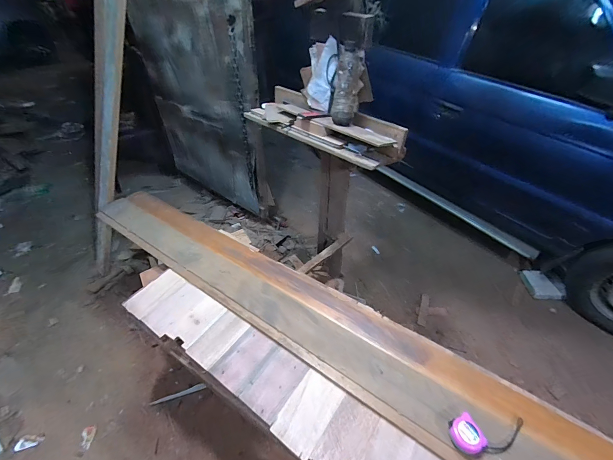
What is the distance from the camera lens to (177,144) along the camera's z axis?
2.473m

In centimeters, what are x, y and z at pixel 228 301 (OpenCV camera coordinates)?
(-26.3, 24.0, 101.5)

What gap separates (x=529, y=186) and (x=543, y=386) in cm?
117.9

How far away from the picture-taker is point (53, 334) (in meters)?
1.651

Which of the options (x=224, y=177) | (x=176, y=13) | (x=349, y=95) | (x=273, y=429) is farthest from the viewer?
(x=224, y=177)

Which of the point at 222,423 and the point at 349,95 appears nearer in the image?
the point at 349,95

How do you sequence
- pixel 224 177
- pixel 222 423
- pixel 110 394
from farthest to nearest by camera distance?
1. pixel 224 177
2. pixel 110 394
3. pixel 222 423

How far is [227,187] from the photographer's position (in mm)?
2284

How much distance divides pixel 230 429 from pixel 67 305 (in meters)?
1.278

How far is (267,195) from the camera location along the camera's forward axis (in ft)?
6.921

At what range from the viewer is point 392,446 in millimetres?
699

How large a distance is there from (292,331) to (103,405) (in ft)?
3.874

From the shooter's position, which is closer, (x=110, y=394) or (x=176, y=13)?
(x=110, y=394)

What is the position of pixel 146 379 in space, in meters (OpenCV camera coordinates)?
(-0.793, 0.740, 1.489)

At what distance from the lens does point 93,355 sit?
156.5cm

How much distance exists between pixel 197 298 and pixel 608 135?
212.6cm

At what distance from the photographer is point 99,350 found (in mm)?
1579

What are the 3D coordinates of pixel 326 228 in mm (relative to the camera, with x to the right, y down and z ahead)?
(104, -9, 1546)

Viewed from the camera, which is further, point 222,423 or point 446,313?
point 446,313

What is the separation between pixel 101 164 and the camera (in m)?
1.804

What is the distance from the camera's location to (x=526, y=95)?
1767 millimetres

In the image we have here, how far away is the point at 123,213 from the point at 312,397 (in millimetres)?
1202

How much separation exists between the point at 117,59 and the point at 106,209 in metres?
0.872
